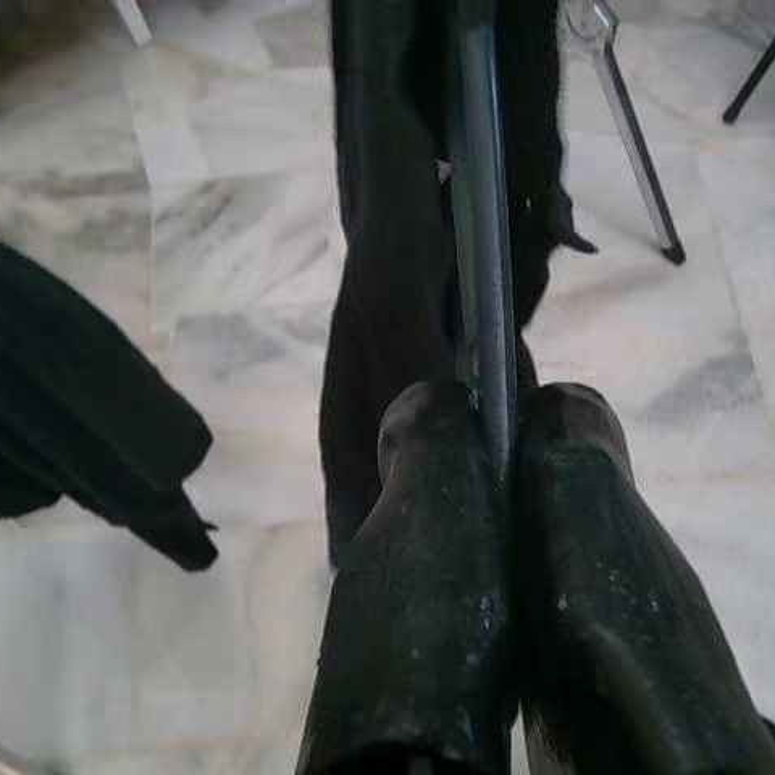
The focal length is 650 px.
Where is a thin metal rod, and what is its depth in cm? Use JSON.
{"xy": [614, 87], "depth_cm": 85.2}
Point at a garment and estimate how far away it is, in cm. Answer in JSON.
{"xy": [29, 367], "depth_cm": 38.0}
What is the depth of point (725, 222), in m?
1.03
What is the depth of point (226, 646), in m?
0.79
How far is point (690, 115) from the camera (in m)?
1.15
